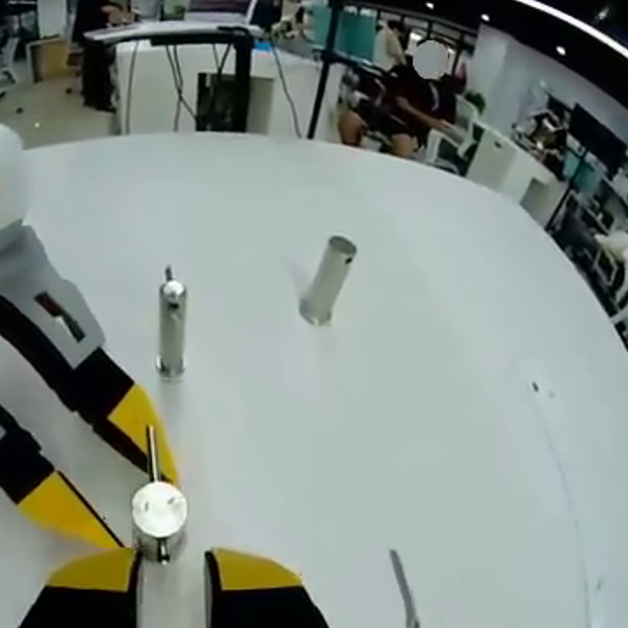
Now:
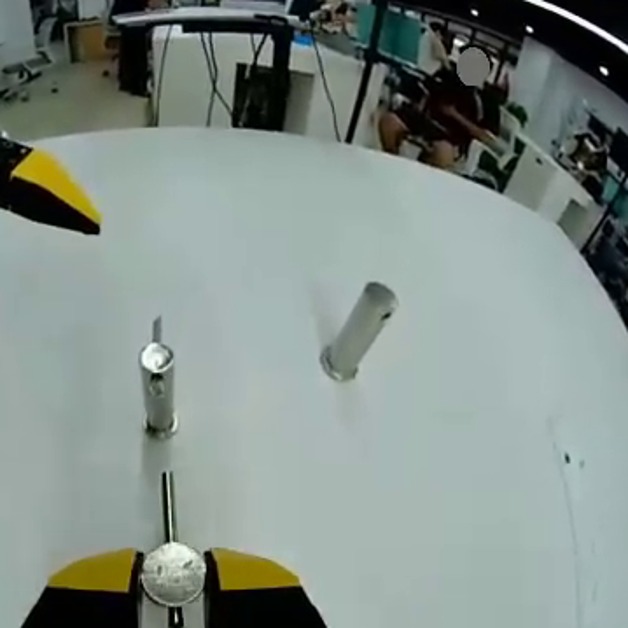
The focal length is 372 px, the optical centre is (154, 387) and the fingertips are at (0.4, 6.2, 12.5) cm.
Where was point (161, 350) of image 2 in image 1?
[177, 284]
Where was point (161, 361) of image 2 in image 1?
[178, 291]
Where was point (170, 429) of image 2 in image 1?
[180, 366]
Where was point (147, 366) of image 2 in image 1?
[167, 296]
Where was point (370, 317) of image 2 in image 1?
[335, 264]
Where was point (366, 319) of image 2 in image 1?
[332, 266]
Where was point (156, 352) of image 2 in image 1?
[173, 285]
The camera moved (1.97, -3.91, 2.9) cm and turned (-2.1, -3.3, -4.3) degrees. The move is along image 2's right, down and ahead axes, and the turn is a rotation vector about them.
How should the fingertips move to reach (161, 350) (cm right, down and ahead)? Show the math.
Same point in image 1: (177, 284)
Lens distortion: small
Without the rotation = (177, 284) rotated by (2.1, 3.3, 4.3) degrees = (207, 271)
Parallax in y = 271 − 350 = -79 px
Pixels from centre = 271 − 387 = -116 px
Depth = (focal length × move down − pixels from centre × move ahead) ÷ parallax = (372 × (-3.91) − (-116) × 2.9) ÷ (-79) = (-1454.52 − (-336.4)) ÷ (-79) = -1118.12 ÷ (-79) = 14.2 cm
Right of the camera = (x − centre x) × depth ÷ focal length = (161 − 154) × 14.2 ÷ 372 = 0.3 cm
Down from the camera = (y − centre y) × depth ÷ focal length = (350 − 387) × 14.2 ÷ 372 = -1.4 cm
Offset = (right, down, depth) − fingertips = (0.3, -1.4, 14.2) − (0.4, 6.2, 12.5) = (-0.1, -7.6, 1.7) cm
Between the fingers? no
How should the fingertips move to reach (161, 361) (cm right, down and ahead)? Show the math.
Same point in image 1: (178, 291)
Lens distortion: small
Without the rotation = (178, 291) rotated by (2.1, 3.3, 4.3) degrees = (208, 279)
Parallax in y = 279 − 361 = -82 px
Pixels from centre = 279 − 387 = -108 px
Depth = (focal length × move down − pixels from centre × move ahead) ÷ parallax = (372 × (-3.91) − (-108) × 2.9) ÷ (-82) = (-1454.52 − (-313.2)) ÷ (-82) = -1141.32 ÷ (-82) = 13.9 cm
Right of the camera = (x − centre x) × depth ÷ focal length = (161 − 154) × 13.9 ÷ 372 = 0.3 cm
Down from the camera = (y − centre y) × depth ÷ focal length = (361 − 387) × 13.9 ÷ 372 = -1.0 cm
Offset = (right, down, depth) − fingertips = (0.3, -1.0, 13.9) − (0.4, 6.2, 12.5) = (-0.1, -7.2, 1.4) cm
Between the fingers? no
